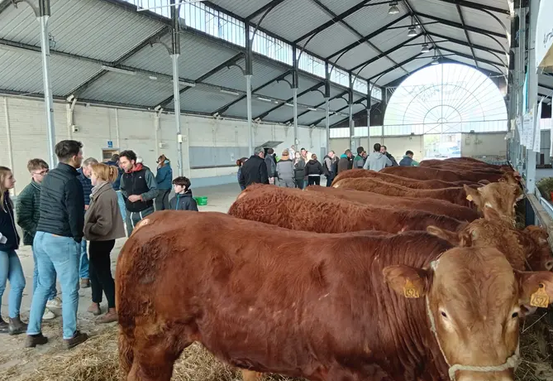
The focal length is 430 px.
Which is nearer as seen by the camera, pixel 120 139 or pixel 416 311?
pixel 416 311

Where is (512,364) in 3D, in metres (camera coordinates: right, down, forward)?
(0.91, 0.67, 1.66)

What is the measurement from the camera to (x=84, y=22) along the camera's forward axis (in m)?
12.6

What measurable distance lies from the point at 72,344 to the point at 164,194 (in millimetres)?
4582

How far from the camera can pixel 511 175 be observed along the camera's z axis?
7.95 metres

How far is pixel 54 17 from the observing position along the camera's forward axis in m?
11.7

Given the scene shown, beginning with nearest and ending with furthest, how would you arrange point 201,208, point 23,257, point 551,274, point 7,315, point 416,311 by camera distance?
point 551,274 → point 416,311 → point 7,315 → point 23,257 → point 201,208

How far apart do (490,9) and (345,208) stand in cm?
1768

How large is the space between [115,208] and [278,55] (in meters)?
17.7

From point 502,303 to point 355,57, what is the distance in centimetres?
2811

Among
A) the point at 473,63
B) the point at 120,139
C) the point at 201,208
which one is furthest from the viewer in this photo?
the point at 473,63

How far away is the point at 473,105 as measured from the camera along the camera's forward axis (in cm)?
3532

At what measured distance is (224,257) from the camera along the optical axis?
2.49 meters

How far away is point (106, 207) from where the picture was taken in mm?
4686

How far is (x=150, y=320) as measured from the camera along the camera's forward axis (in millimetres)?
2648

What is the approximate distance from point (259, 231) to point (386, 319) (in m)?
0.90

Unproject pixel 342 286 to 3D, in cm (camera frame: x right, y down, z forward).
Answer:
(34, 49, 219)

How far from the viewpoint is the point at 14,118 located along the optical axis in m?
14.4

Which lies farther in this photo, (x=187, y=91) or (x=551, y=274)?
(x=187, y=91)

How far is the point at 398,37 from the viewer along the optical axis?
1084 inches

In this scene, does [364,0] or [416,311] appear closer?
[416,311]

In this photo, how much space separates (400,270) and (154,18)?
13.9 m

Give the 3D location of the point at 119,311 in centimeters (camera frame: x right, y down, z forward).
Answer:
(-105, 81, 284)
